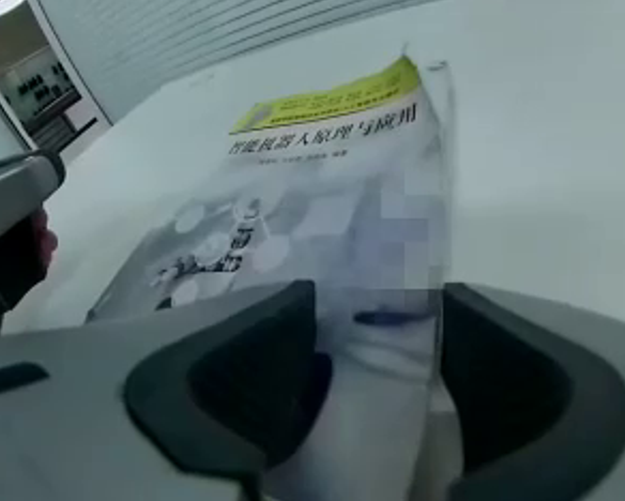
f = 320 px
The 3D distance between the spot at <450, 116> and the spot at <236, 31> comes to 54 cm.
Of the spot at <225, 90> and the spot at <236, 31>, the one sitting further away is the spot at <236, 31>.
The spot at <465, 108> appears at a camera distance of 19 cm.
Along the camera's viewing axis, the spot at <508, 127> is 16 cm out.
